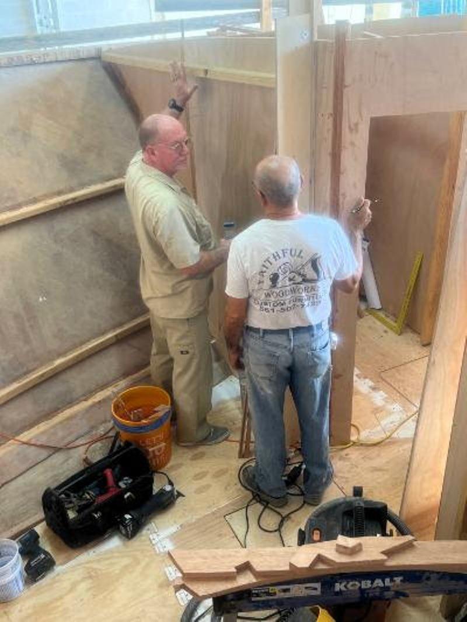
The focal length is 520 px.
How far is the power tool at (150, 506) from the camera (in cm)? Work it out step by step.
Edges: (120, 533), (175, 488)
Real size across the view ≈ 35.6 cm
Size in the image = √((175 - 120)² + (533 - 488)²) = 71 px
Depth = focal length · real size / size in the image = 520 · 35.6 / 71 = 260.7 cm
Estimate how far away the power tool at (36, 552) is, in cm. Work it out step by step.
Edges: (20, 536), (45, 576)
Real size across the view ≈ 21.9 cm
Size in the image = √((45 - 20)² + (576 - 536)²) = 47 px
Depth = focal length · real size / size in the image = 520 · 21.9 / 47 = 242.3 cm
